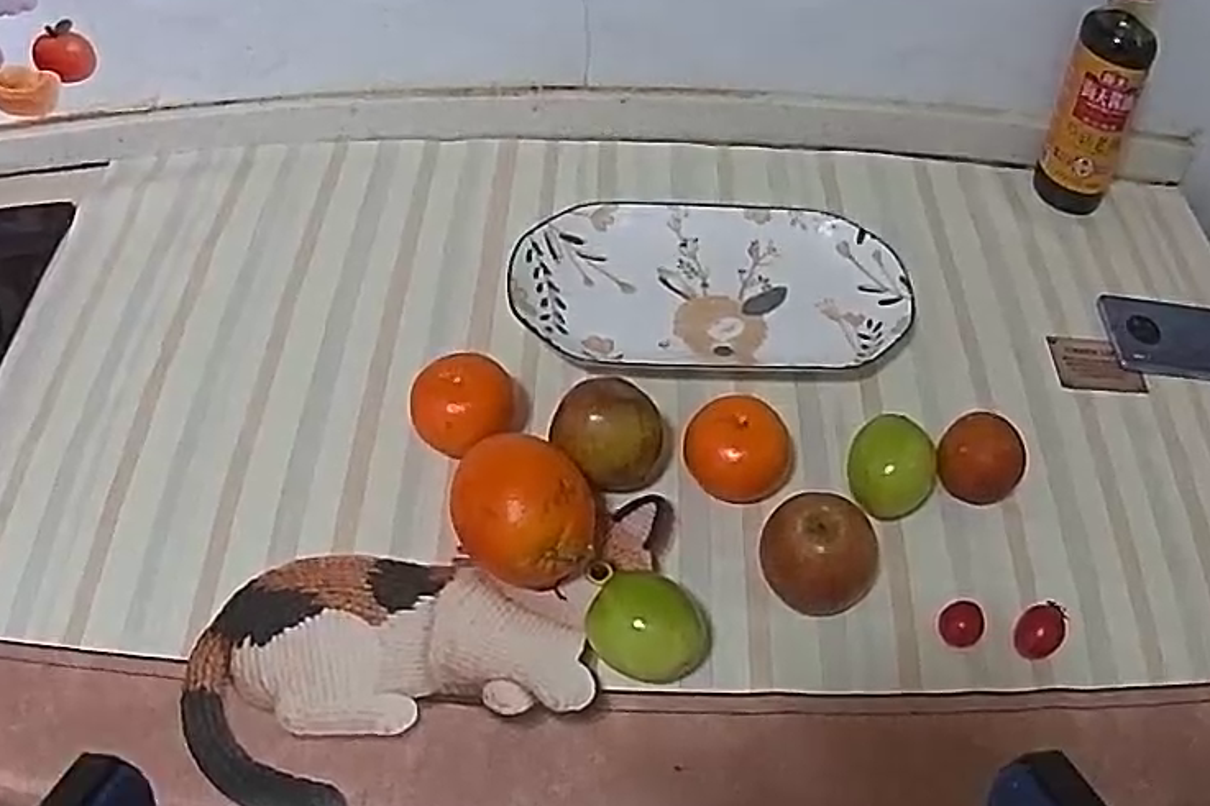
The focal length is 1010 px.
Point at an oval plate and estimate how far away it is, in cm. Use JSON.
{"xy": [629, 286], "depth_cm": 68.9}
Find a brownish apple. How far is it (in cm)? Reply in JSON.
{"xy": [821, 552], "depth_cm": 51.6}
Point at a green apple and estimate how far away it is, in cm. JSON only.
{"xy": [893, 455], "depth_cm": 55.6}
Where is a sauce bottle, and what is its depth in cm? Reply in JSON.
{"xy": [1104, 77], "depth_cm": 64.5}
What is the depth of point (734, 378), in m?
0.646
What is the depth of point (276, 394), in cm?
64.6
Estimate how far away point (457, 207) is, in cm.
75.3
